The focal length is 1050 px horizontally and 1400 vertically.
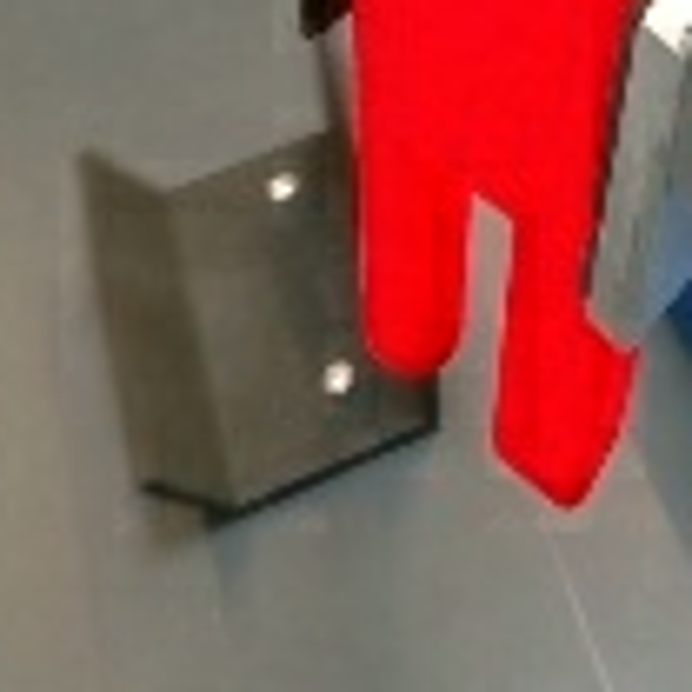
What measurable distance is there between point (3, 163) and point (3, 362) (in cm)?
8.2

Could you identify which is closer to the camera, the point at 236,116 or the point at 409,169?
the point at 409,169

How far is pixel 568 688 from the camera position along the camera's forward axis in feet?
1.111

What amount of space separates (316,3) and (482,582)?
0.761ft

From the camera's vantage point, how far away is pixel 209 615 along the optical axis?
1.184ft

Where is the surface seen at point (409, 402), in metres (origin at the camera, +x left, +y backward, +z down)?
(-0.024, -0.384, 0.015)

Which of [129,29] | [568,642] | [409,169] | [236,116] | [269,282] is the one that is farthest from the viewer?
[129,29]

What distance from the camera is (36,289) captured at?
0.430 meters

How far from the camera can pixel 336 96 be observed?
0.413 metres

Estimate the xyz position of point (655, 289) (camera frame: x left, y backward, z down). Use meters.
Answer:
(-0.040, -0.132, -0.006)

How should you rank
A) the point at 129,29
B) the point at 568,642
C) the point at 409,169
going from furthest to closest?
the point at 129,29
the point at 568,642
the point at 409,169

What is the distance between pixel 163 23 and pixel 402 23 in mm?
370

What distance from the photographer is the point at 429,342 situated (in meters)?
0.191

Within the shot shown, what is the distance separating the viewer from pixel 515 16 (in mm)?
132

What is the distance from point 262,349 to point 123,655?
98 millimetres

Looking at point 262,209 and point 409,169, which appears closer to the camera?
point 409,169

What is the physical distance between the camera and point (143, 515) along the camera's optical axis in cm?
38.0

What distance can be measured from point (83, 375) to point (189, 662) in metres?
0.103

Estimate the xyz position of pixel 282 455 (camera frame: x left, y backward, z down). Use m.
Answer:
(0.022, -0.378, 0.029)

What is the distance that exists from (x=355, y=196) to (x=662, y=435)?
0.457ft

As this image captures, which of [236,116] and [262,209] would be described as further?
[236,116]

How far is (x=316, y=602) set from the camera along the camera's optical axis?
1.180 feet

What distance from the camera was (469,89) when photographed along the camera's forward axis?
5.75 inches
